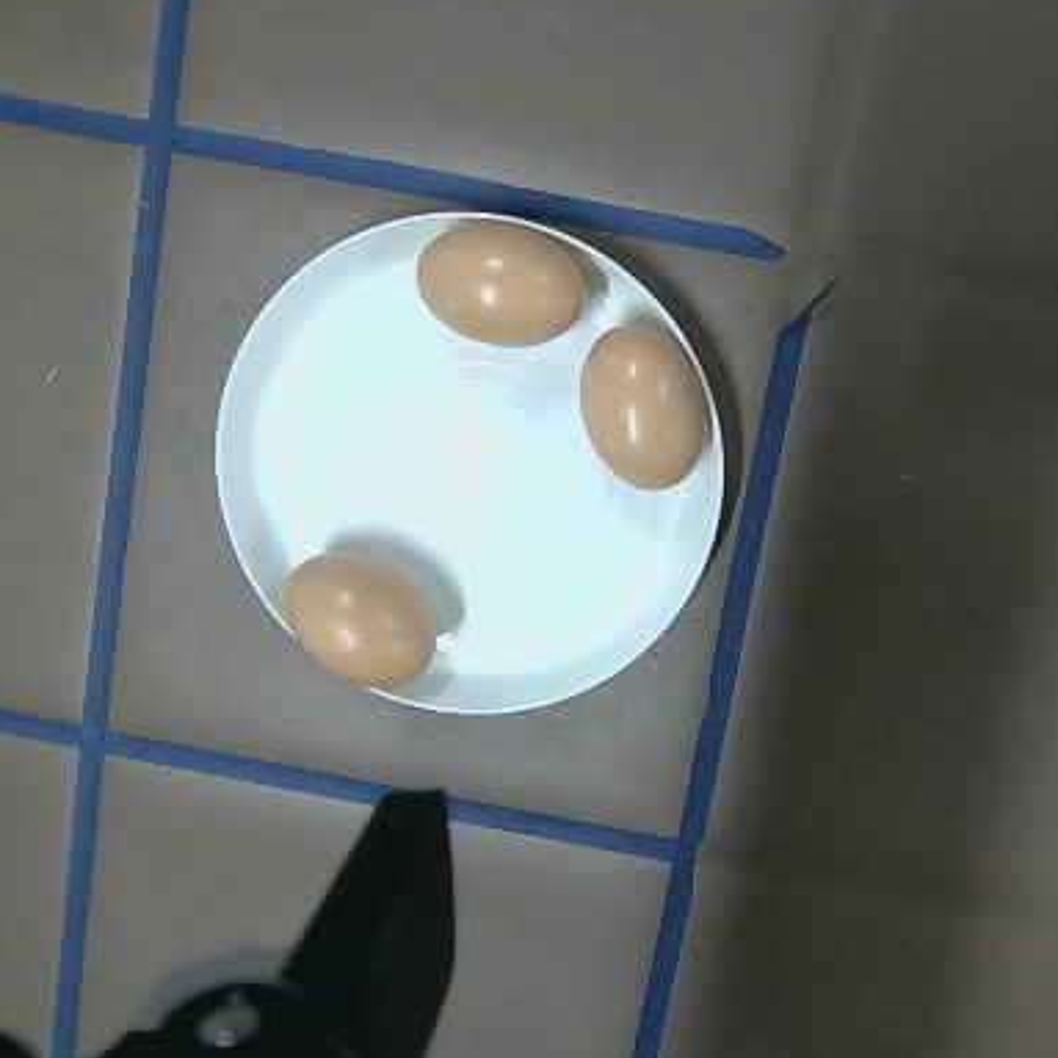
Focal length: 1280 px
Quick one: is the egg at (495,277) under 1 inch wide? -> no
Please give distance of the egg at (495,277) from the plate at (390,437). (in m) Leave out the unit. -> 0.083
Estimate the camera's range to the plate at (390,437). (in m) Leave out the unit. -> 0.469
